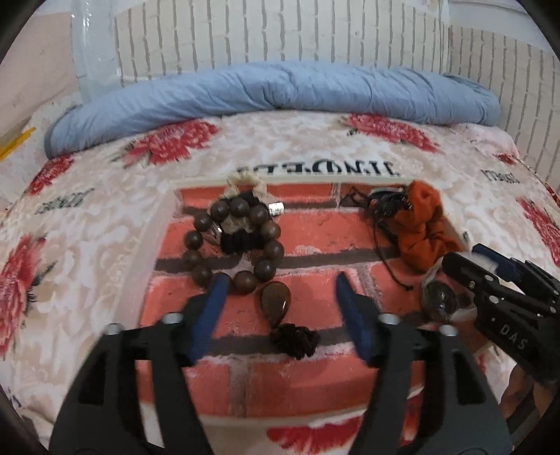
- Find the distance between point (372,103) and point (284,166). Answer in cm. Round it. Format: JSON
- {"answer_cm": 46}
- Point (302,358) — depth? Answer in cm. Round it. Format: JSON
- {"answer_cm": 13}
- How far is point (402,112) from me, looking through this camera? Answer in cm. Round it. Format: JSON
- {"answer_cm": 56}
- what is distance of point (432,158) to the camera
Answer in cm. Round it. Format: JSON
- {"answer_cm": 36}
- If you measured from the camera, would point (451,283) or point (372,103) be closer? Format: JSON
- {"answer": "point (451,283)"}
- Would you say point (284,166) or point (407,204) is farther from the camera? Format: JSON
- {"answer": "point (284,166)"}
